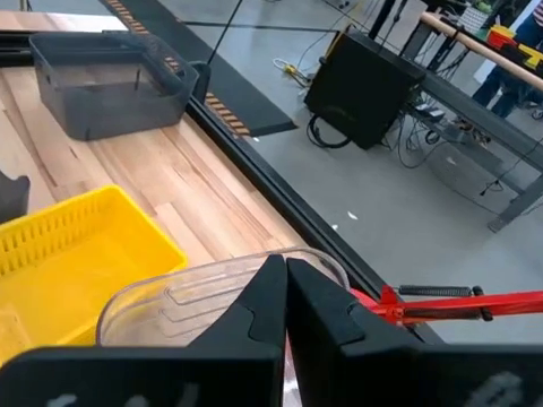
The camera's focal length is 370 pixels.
depth to the spot at pixel (449, 128) ... 108.5 in.
distant one of the spot at pixel (57, 165), the spot at pixel (382, 248) ... The spot at pixel (382, 248).
depth of the spot at pixel (337, 130) ... 102.7 in.
the spot at pixel (198, 88) z-depth ... 27.2 in.
the spot at pixel (45, 196) distance from lens ... 15.5 in.
the spot at pixel (63, 173) observed depth ... 16.8 in.
Distance (the spot at pixel (337, 130), the spot at pixel (382, 248)) ... 39.5 in.
